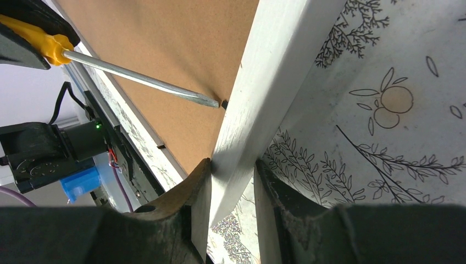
what's the forward distance to the screwdriver at (54, 46) from the fingertips along the gripper's pointing direction
(A) 8 millimetres
(B) 35 millimetres
(C) 17 millimetres
(B) 35 millimetres

aligned with the brown backing board at (175, 39) within 40 millimetres?
(A) No
(B) Yes
(A) No

Along the approach direction, how far must the gripper still advance to reach the brown backing board at (175, 39)?
(A) 82 millimetres
(B) 174 millimetres
(C) 38 millimetres
(D) 371 millimetres
(A) 82 millimetres

Check: the screwdriver at (54, 46) lies to the left of the end effector?
(A) Yes
(B) No
(A) Yes

